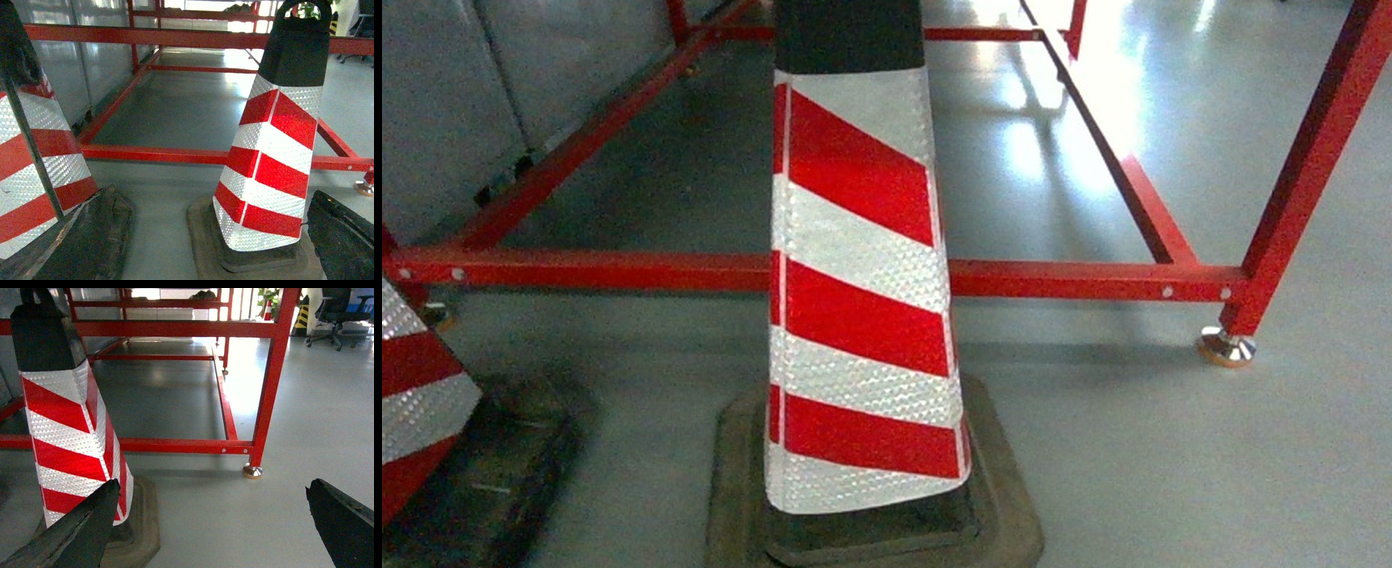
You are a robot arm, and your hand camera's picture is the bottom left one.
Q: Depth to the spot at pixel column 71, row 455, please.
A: The spot at pixel column 71, row 455 sits about 52.2 cm away.
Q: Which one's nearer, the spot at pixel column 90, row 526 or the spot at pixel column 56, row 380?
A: The spot at pixel column 90, row 526, by the look of it.
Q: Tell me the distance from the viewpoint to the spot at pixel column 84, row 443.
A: It's about 51.7 cm away.
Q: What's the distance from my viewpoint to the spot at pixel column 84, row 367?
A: That's 50.8 cm.
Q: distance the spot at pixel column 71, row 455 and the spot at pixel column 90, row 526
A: They're about 50.5 cm apart.
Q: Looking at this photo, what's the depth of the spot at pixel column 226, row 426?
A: 100.3 cm from the camera.
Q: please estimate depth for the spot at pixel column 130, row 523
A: Roughly 68.1 cm from the viewpoint.
